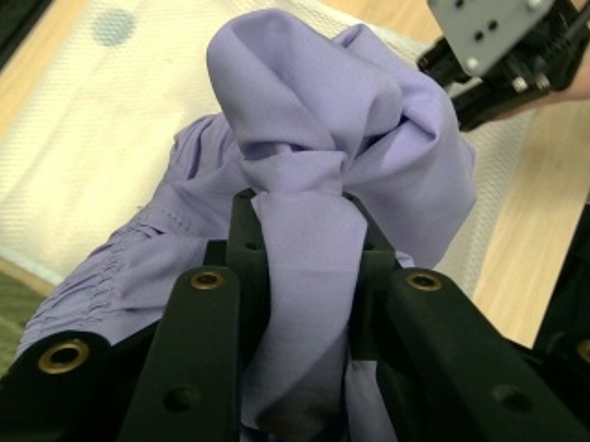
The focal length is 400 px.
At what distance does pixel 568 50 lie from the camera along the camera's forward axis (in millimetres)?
223

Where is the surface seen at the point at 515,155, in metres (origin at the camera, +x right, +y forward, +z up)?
(0.212, 0.402, 0.063)

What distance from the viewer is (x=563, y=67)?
23.0 centimetres

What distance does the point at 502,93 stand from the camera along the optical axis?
0.843 ft

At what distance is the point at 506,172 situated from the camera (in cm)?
39.8

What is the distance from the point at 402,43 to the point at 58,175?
1.253 feet

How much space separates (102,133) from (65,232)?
0.11 meters

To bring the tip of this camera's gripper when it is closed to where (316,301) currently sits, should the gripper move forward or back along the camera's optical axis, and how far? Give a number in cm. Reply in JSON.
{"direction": "back", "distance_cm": 2.6}

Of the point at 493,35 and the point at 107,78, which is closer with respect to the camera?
the point at 493,35

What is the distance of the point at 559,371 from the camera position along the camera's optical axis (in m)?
0.06

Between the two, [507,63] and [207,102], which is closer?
[507,63]

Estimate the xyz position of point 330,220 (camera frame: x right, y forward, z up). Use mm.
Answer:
(8, 96, 0)

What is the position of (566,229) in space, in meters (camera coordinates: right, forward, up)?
(0.251, 0.388, -0.008)

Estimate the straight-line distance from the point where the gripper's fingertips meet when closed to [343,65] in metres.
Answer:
0.05

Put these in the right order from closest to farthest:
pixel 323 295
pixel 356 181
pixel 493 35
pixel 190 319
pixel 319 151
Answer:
pixel 190 319 < pixel 323 295 < pixel 319 151 < pixel 356 181 < pixel 493 35

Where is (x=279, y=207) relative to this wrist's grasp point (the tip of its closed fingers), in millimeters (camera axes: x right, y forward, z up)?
(-6, -11, 6)

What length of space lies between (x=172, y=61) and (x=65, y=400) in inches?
16.78

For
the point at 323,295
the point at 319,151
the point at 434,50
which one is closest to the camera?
the point at 323,295

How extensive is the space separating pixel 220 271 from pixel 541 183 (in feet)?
1.33

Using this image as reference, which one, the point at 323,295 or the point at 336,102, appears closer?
the point at 323,295

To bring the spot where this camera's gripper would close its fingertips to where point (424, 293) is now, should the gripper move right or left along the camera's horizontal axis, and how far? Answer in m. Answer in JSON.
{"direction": "right", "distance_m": 0.022}

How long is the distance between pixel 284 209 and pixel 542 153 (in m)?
0.39

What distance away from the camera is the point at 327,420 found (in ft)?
0.30

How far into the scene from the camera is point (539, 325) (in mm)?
367

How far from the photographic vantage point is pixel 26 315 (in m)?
0.29

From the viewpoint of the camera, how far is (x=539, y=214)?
0.39 metres
